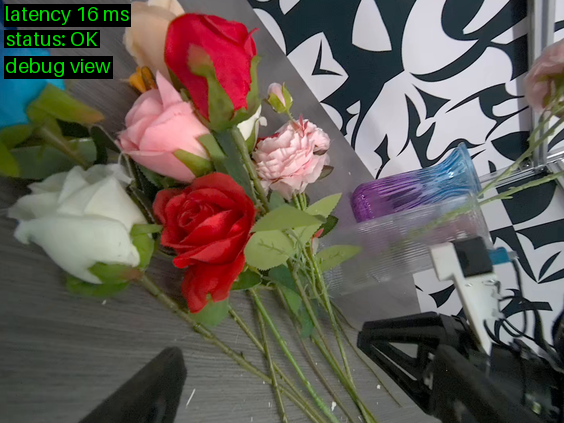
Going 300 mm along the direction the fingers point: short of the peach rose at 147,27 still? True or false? False.
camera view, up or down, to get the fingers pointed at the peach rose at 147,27 Up.
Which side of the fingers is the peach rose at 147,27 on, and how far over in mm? 97 mm to the left.
